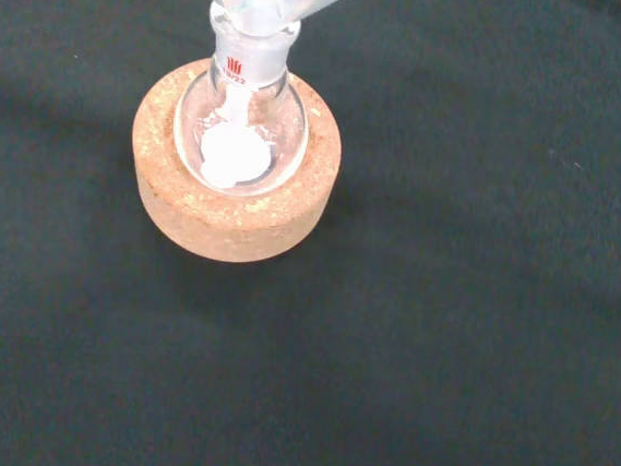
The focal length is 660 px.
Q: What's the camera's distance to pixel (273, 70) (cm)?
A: 21.0
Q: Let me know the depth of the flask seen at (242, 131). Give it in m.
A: 0.233
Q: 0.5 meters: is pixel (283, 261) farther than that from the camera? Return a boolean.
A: False
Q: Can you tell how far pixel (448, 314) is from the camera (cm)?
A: 26.8
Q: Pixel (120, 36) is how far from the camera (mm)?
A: 302
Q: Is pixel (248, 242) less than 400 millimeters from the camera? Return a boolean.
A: True
